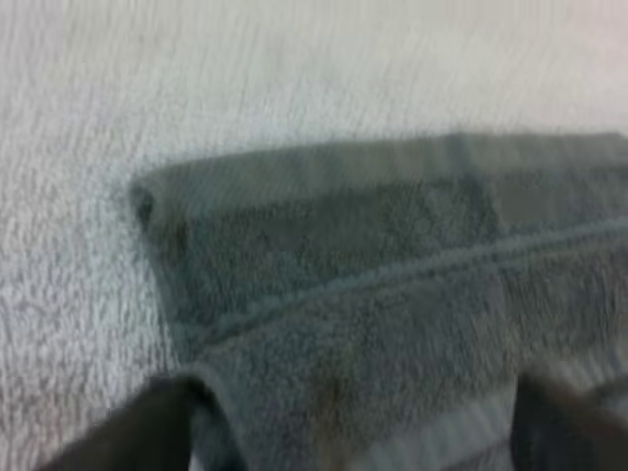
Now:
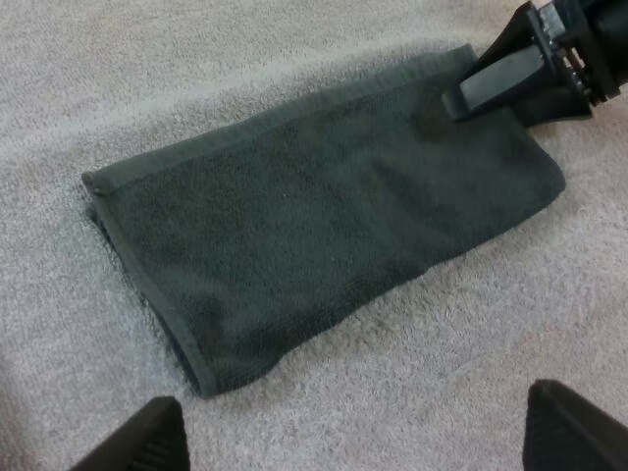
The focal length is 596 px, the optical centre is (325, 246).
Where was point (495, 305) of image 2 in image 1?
out of view
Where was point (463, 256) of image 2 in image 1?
out of view
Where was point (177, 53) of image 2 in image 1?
out of view
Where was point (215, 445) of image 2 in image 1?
out of view
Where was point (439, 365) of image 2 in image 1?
out of view
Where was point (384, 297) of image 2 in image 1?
out of view
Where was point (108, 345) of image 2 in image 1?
out of view
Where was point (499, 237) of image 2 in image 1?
out of view
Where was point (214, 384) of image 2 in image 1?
out of view
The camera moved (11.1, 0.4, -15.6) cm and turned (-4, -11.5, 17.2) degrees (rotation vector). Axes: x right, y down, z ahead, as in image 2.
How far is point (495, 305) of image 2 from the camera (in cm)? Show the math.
In image 1: out of view, so can't triangulate
Depth ≈ 36.4 cm
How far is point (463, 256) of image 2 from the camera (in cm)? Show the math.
In image 1: out of view, so can't triangulate
Depth ≈ 36.9 cm
